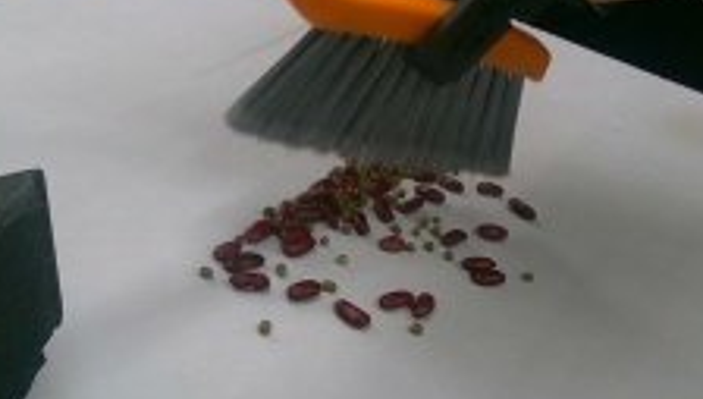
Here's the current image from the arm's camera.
Could you check which is nearer to the camera, the spot at pixel 469,322 or the spot at pixel 171,92? Answer in JSON.
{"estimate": "spot at pixel 469,322"}
need distance the spot at pixel 171,92 to the spot at pixel 484,224
Report lengths in cm. Answer in JSON.
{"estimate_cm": 18.8}
Tell me: the spot at pixel 315,287 or the spot at pixel 484,224, which is nearer the camera? Answer in JSON.
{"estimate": "spot at pixel 315,287"}
